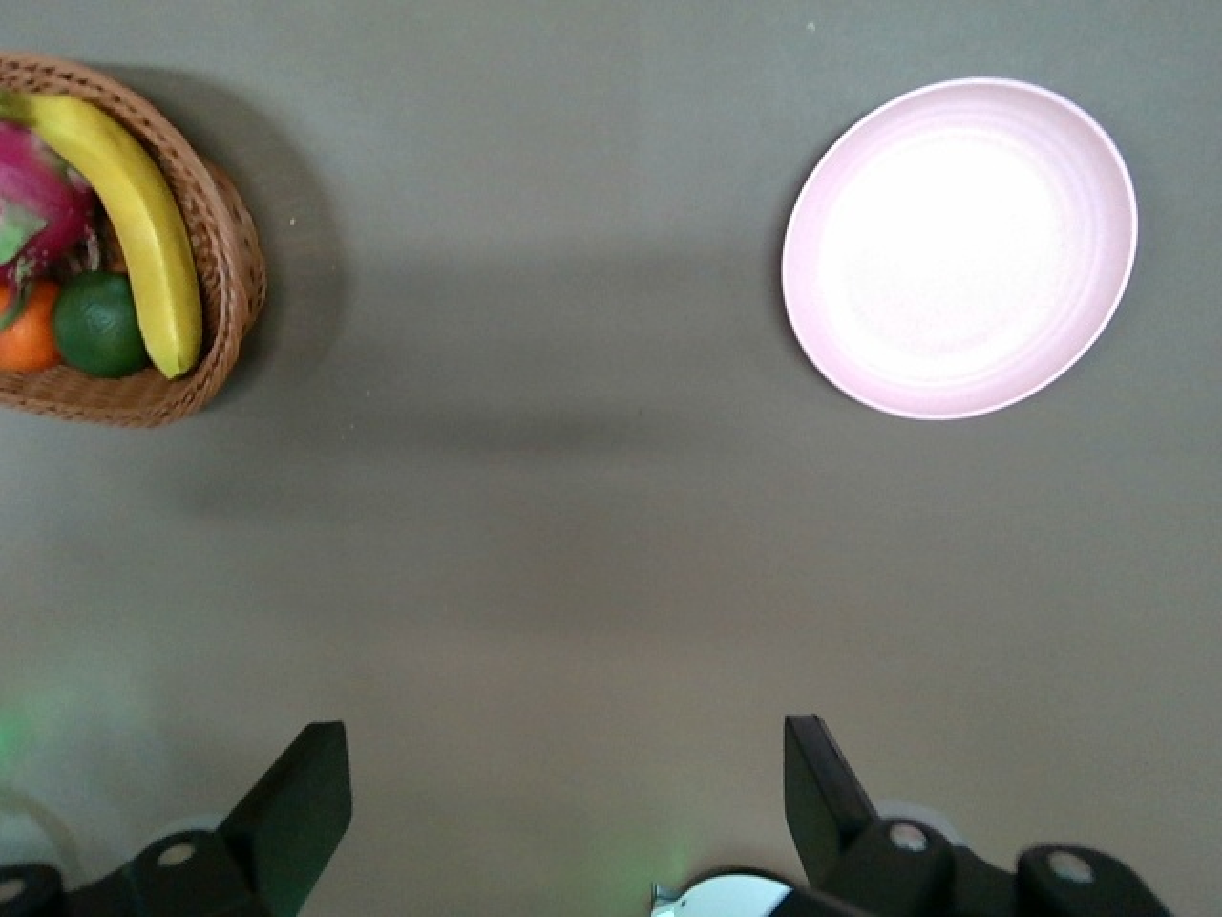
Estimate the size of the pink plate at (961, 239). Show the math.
Real size ≈ 19.8 cm
Edge pixels: (845, 133), (1074, 362)
Apparent size = sqrt((1074 - 845)^2 + (362 - 133)^2) = 324 px
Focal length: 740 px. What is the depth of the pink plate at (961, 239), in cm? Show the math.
Depth = focal length * real size / apparent size = 740 * 19.8 / 324 = 45.2 cm
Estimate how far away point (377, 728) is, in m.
0.70
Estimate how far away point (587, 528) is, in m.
0.58
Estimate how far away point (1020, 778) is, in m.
0.58
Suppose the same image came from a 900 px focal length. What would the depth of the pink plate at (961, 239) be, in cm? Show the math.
Depth = focal length * real size / apparent size = 900 * 19.8 / 324 = 55.0 cm
